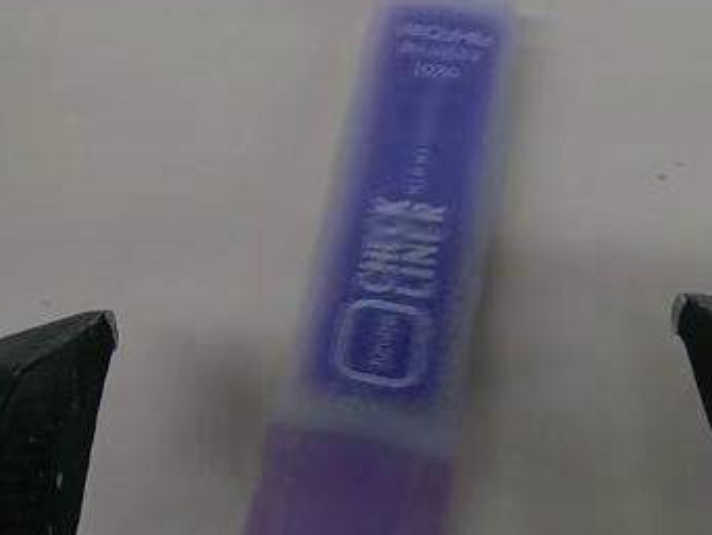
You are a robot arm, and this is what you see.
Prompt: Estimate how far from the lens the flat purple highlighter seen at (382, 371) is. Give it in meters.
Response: That's 0.119 m.

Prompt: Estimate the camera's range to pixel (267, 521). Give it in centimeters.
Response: About 11.5 cm.

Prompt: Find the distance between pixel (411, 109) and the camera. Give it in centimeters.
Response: Its depth is about 13.3 cm.

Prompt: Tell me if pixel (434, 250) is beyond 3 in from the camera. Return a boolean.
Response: True

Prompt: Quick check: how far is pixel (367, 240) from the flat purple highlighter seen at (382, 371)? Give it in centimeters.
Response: approx 2.0 cm

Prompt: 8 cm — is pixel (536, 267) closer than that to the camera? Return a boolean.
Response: False

